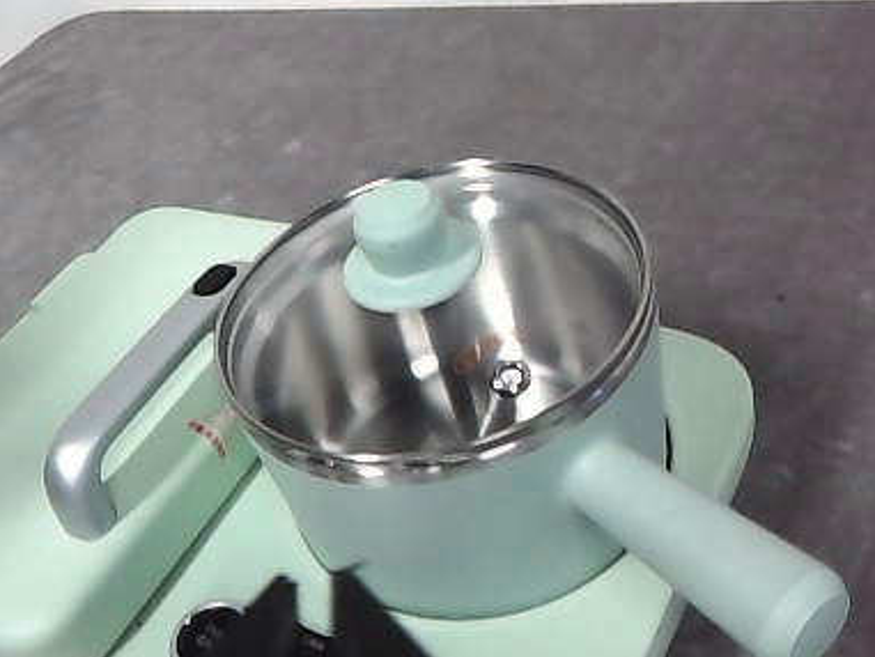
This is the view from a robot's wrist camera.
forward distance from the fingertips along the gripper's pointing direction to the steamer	18.4 centimetres
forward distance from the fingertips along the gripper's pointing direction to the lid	23.2 centimetres
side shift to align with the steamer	right by 5.2 centimetres
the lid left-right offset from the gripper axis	right by 4.0 centimetres
